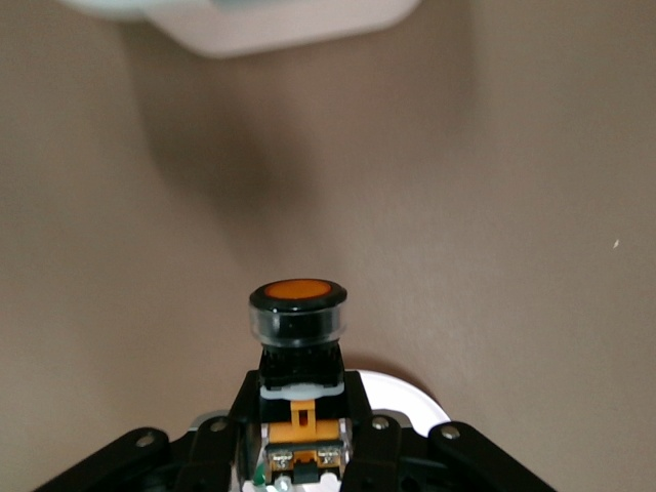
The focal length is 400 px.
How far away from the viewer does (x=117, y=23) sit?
0.29 m

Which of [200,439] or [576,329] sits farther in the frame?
[576,329]

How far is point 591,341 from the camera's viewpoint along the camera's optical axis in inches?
12.48

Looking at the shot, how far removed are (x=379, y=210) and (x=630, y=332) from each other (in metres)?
0.23

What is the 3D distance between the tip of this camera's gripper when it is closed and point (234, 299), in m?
0.16

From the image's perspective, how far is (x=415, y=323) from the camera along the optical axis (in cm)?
31.5

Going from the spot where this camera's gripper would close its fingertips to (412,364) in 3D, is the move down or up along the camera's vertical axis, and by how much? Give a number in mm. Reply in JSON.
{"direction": "down", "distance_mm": 34}

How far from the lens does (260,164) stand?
0.984ft

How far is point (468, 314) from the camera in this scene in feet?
1.03

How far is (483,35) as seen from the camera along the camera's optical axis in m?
0.29

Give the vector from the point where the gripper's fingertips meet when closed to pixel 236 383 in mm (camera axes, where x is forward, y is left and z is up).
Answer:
(159, 66, -51)

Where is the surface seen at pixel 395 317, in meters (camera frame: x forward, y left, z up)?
(0.315, -0.051, -0.055)

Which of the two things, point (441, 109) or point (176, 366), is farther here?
point (176, 366)

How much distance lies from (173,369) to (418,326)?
0.660 feet

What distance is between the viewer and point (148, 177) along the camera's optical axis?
0.990ft

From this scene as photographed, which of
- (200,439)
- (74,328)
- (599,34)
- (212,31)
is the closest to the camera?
(200,439)

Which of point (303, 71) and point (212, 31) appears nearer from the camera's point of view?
point (212, 31)

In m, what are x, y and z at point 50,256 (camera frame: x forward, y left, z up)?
(0.309, 0.220, -0.007)

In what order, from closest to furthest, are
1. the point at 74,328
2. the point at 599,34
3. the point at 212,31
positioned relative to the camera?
the point at 212,31, the point at 599,34, the point at 74,328

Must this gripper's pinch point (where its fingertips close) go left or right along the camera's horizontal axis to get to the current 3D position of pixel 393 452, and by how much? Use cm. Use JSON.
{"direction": "right", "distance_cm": 2.7}

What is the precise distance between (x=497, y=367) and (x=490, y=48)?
0.25m

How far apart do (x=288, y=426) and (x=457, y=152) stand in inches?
9.60

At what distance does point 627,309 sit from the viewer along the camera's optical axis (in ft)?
1.03

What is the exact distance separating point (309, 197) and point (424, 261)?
0.10 m

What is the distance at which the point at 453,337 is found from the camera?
1.040ft

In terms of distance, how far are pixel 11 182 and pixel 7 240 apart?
45 mm

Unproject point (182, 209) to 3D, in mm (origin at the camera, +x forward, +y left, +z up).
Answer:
(305, 114, 29)
